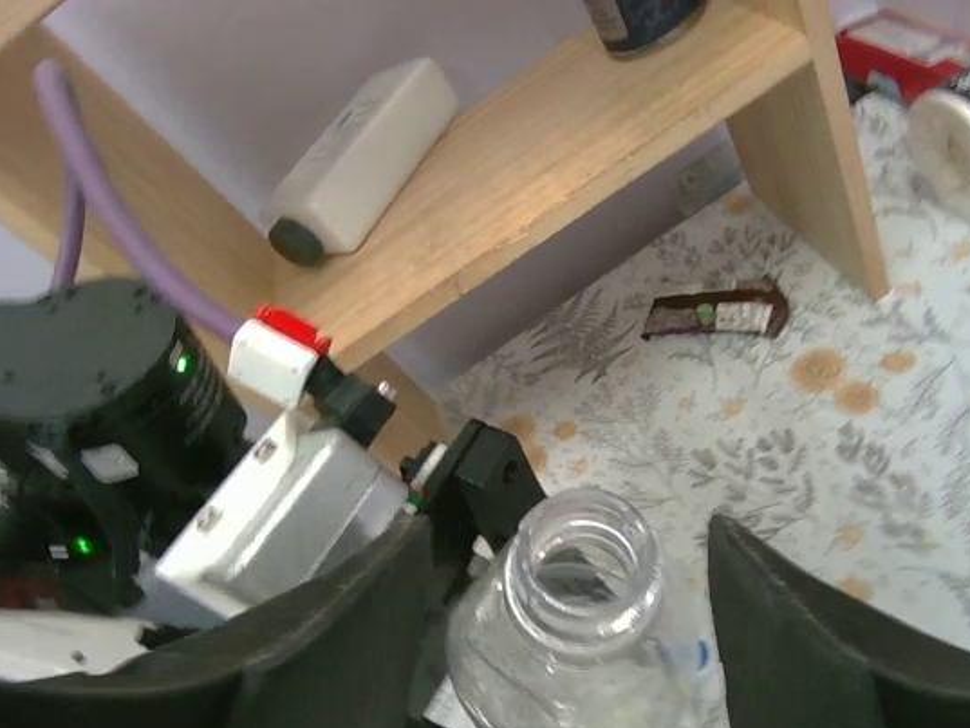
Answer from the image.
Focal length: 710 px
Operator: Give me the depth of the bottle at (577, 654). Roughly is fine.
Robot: Roughly 151 mm.
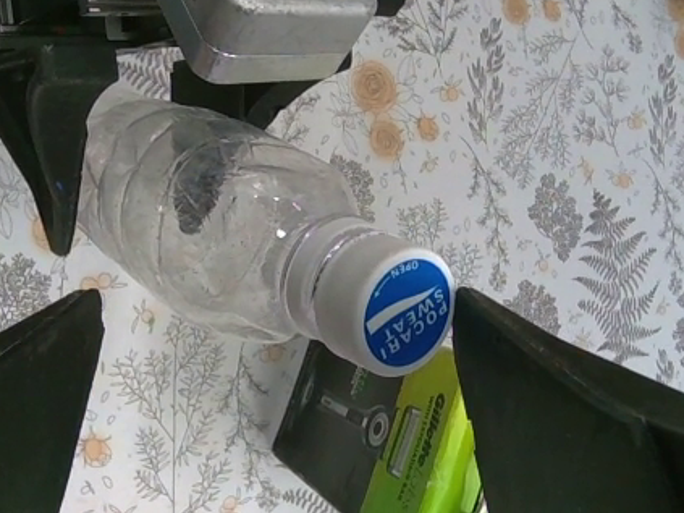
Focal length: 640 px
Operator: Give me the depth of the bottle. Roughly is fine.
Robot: Roughly 161 mm.
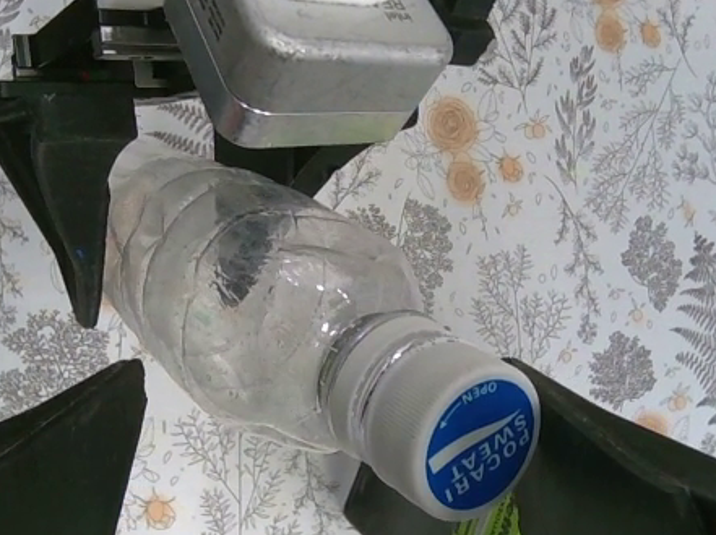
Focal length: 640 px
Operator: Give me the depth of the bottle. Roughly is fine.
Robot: Roughly 135 mm.
